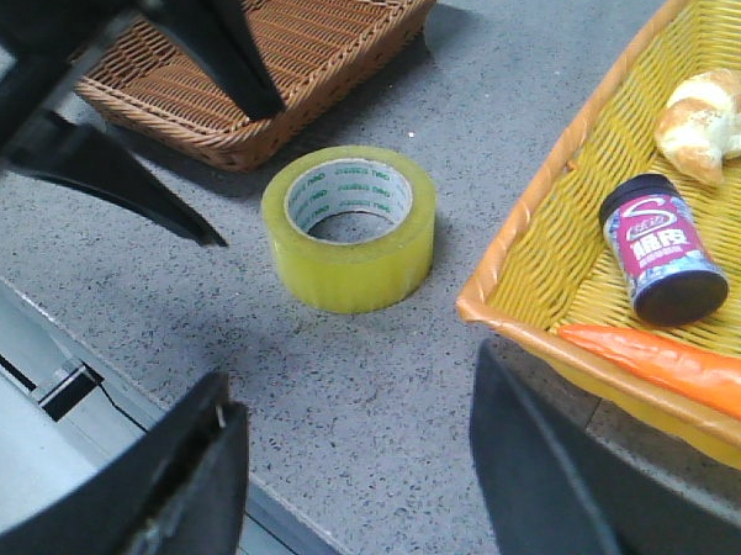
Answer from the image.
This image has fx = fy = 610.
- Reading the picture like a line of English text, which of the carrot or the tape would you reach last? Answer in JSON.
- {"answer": "the carrot"}
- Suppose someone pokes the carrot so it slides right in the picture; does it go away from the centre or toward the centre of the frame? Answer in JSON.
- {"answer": "away from the centre"}
